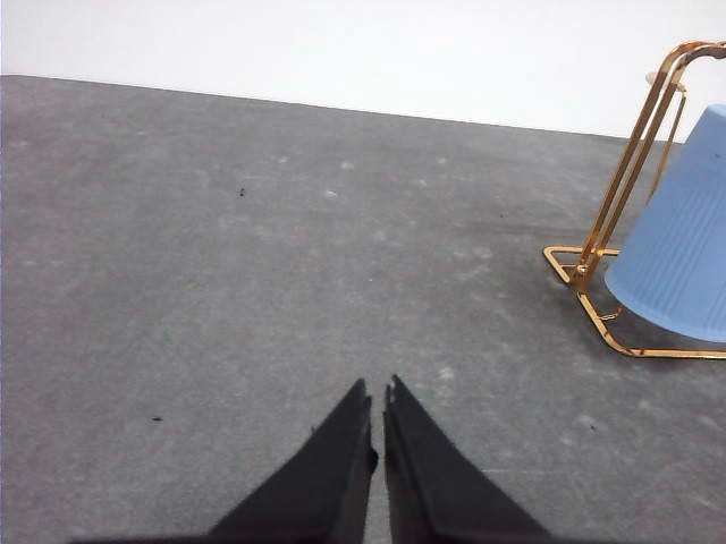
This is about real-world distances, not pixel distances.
How much distance lies between the spot at (90,261) and the spot at (630,445), point to point? Answer: around 343 millimetres
camera to the bare grey counter at (227,248) distance pls Answer: around 375 millimetres
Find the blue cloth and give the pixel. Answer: no blue cloth in this image
